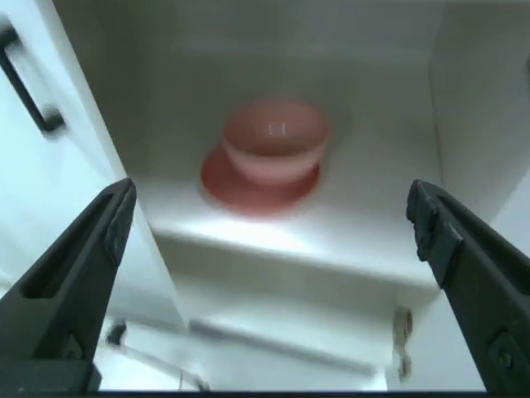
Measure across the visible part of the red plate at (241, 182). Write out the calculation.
Real span ≈ 15.0 cm
Edges: (201, 175), (307, 194)
Apparent span = √((307 − 201)² + (194 − 175)²) = 108 px
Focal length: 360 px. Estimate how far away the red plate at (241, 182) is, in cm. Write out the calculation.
Depth = focal length × real span / apparent span = 360 × 15.0 / 108 = 50.0 cm
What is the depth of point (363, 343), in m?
0.622
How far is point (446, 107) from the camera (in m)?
0.504
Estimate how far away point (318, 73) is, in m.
0.667
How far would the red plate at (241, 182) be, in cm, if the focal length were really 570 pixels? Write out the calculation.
Depth = focal length × real span / apparent span = 570 × 15.0 / 108 = 79.2 cm
